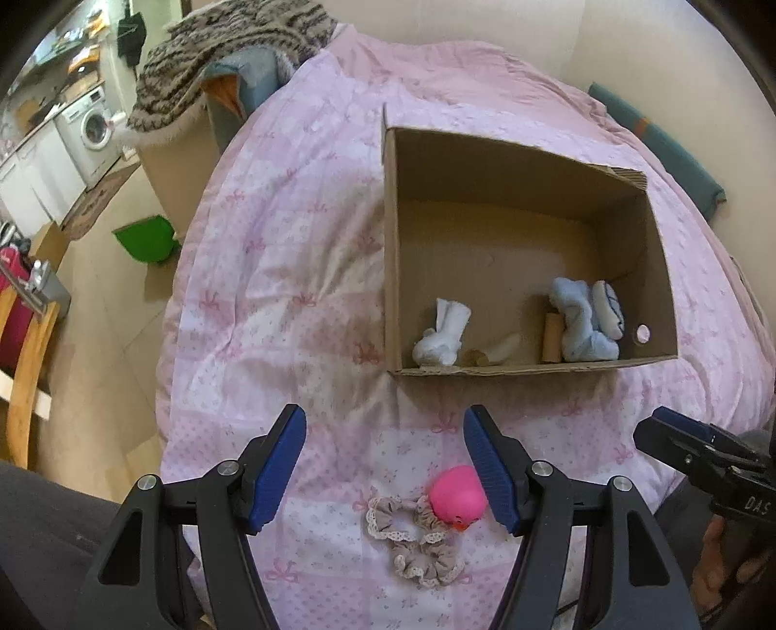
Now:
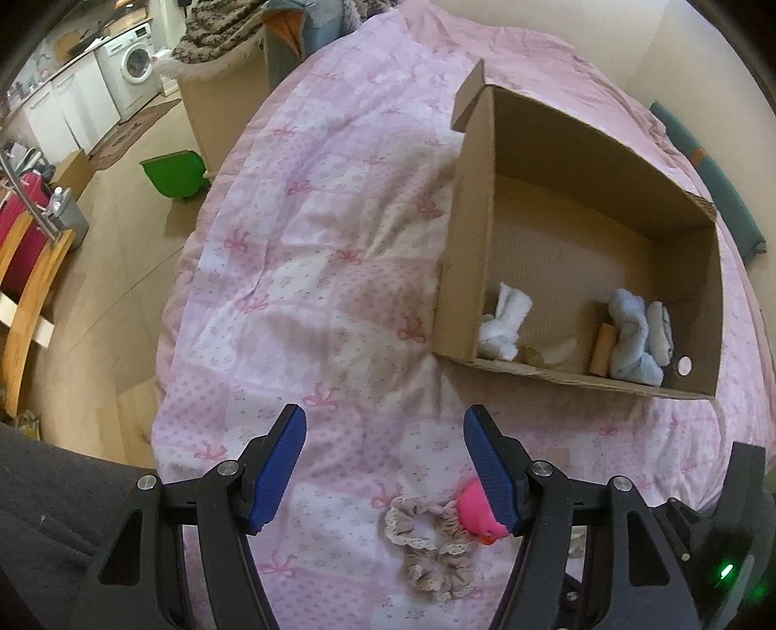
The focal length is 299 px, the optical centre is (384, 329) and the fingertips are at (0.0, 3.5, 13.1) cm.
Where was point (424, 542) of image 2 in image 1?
[402, 535]
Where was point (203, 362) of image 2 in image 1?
[196, 407]
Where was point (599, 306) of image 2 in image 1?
[541, 298]
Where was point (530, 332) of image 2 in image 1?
[473, 336]
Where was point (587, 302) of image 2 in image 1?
[528, 298]
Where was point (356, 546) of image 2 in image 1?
[345, 545]
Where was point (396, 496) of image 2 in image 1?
[371, 498]
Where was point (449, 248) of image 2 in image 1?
[386, 278]
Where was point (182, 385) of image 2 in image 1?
[181, 429]
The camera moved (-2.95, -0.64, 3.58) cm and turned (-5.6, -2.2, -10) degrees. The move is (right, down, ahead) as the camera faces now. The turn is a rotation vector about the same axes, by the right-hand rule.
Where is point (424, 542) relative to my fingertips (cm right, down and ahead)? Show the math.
In image 1: (402, 535)
Lens distortion: too large to triangulate
Estimated depth ≈ 15.5 cm
Right of the camera ≈ 2.6 cm
Down from the camera ≈ 13.7 cm
Offset = (right, down, depth) - fingertips = (2.6, 13.7, 15.5) - (0.0, 3.5, 13.1) = (2.6, 10.2, 2.4) cm
Is that point where the fingertips would close? no
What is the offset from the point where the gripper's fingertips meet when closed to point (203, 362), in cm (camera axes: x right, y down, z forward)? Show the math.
In image 1: (196, 407)
Lens distortion: too large to triangulate
Estimated depth ≈ 18.6 cm
Right of the camera ≈ -13.0 cm
Down from the camera ≈ 2.4 cm
Offset = (right, down, depth) - fingertips = (-13.0, 2.4, 18.6) - (0.0, 3.5, 13.1) = (-13.0, -1.1, 5.5) cm
Is that point where the fingertips would close? no
